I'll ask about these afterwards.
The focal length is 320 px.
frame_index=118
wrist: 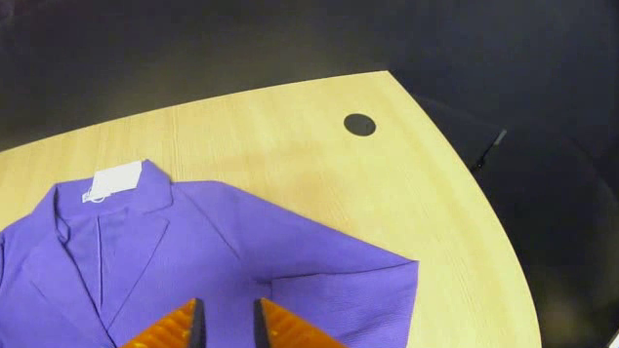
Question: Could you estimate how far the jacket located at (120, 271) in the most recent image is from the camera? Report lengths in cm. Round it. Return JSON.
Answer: {"answer_cm": 32}

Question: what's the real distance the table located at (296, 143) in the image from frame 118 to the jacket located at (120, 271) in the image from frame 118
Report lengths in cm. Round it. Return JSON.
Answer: {"answer_cm": 34}

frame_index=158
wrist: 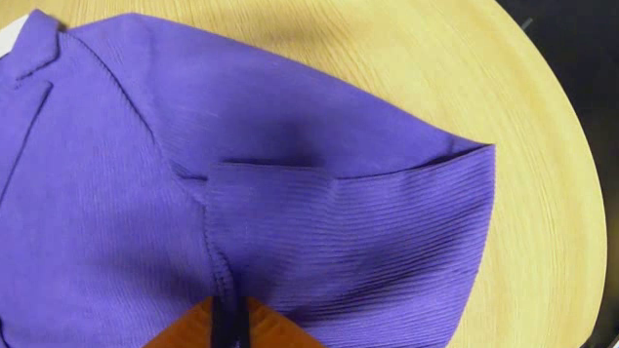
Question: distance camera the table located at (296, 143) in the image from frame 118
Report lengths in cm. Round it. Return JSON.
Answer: {"answer_cm": 50}

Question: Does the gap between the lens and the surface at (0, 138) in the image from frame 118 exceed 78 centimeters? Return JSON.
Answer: {"answer": false}

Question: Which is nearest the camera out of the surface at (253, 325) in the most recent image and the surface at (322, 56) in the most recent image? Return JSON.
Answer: {"answer": "surface at (253, 325) in the most recent image"}

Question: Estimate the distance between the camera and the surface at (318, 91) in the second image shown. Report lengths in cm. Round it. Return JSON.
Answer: {"answer_cm": 20}

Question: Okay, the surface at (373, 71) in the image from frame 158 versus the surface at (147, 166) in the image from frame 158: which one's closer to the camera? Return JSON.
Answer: {"answer": "surface at (147, 166) in the image from frame 158"}

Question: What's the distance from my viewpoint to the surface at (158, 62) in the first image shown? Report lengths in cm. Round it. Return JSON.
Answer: {"answer_cm": 41}

